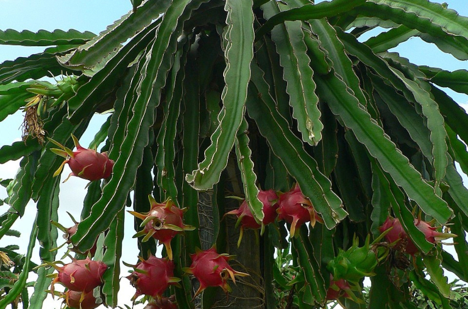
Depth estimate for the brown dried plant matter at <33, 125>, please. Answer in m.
about 1.769 m
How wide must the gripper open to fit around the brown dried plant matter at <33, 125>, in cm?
about 4.8 cm
